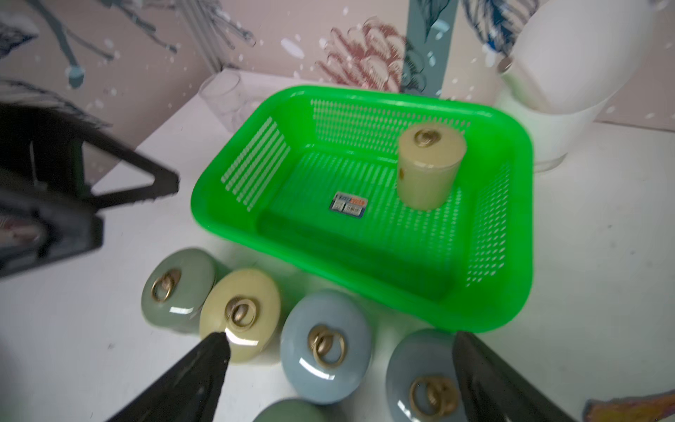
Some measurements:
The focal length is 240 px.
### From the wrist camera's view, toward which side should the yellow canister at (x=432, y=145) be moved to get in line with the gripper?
Left.

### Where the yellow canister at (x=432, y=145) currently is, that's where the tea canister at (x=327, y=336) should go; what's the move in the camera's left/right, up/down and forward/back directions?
12.3cm to the right, 16.8cm up, 9.3cm forward.

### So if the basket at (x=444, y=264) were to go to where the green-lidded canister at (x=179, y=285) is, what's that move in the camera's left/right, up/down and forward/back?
29.8cm to the left, 0.5cm down, 6.6cm back.

